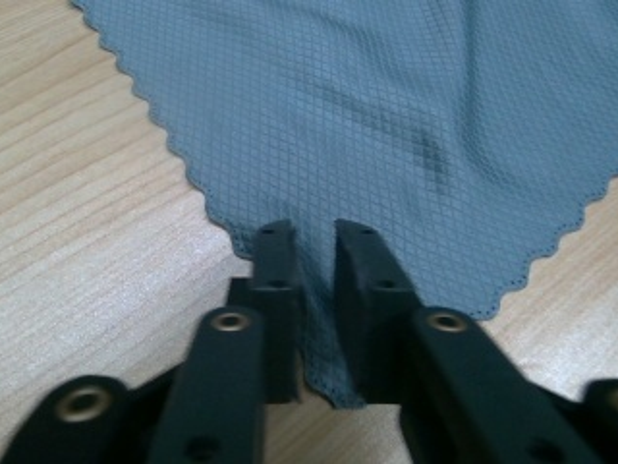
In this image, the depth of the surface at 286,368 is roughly 3.0 inches.
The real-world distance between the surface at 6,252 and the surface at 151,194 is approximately 1.7 inches.
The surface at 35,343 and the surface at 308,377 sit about 2.8 inches from each other.
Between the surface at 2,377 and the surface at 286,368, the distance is 2.9 inches.
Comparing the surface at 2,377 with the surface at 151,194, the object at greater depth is the surface at 151,194.
